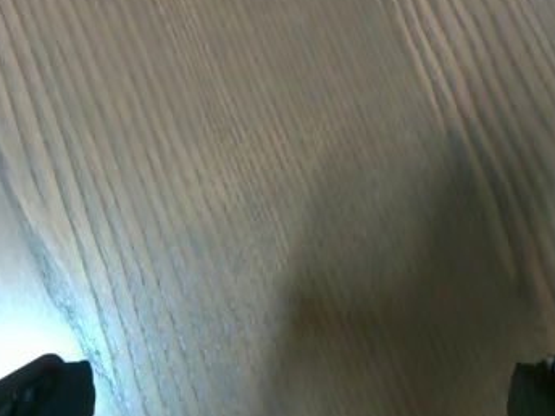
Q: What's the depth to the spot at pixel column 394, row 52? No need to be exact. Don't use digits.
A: two hundred sixty-one millimetres
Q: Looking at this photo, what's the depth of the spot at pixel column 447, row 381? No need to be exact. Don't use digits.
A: two hundred thirty-five millimetres
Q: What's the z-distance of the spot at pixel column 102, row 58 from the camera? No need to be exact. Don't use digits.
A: two hundred forty-three millimetres
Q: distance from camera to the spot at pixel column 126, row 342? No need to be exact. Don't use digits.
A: two hundred twenty-three millimetres
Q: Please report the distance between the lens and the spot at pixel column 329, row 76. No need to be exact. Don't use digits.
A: two hundred fifty-four millimetres
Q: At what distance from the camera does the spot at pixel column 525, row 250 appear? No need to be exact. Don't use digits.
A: two hundred fifty-one millimetres
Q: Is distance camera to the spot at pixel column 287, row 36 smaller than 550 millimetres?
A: yep
